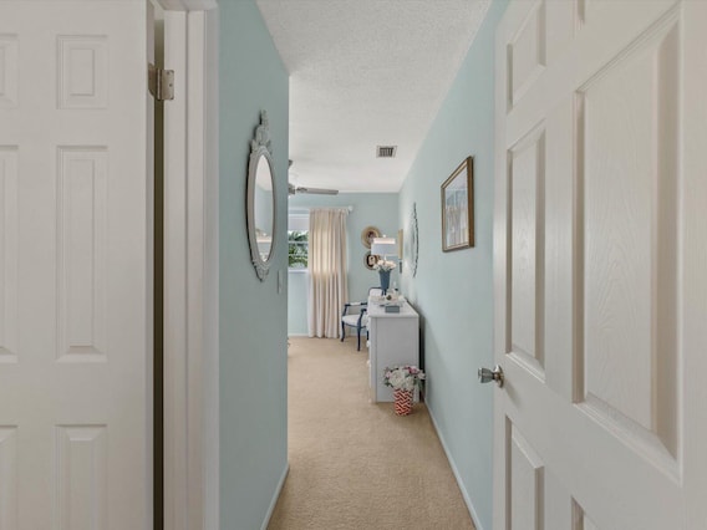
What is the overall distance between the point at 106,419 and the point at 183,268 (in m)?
0.46

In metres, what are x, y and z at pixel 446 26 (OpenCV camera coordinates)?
(0.45, -1.15, 1.85)

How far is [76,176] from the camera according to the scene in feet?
3.64

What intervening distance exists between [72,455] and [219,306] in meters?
0.55

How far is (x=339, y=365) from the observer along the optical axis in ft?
15.8

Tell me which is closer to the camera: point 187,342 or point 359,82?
point 187,342

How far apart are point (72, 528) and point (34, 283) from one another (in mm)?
696

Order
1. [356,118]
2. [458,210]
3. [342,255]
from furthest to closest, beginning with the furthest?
[342,255], [356,118], [458,210]

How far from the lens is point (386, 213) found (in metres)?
6.65

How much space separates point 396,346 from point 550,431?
2.84 metres

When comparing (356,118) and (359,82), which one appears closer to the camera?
(359,82)

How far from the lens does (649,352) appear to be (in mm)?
522

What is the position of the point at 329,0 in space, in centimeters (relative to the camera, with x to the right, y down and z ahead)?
(-10, -115, 167)

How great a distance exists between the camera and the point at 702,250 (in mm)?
432

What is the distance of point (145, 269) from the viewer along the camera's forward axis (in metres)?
1.10

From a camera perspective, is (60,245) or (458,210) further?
(458,210)

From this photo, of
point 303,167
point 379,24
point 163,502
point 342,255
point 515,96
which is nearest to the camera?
point 515,96

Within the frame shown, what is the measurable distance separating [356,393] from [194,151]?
3.13 metres

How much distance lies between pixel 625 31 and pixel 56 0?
1.39 metres

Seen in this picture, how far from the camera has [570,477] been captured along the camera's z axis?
2.30ft

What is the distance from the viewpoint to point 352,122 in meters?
3.20

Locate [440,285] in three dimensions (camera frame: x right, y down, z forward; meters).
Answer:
(0.66, 0.16, 2.88)

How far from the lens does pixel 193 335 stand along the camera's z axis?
3.77ft
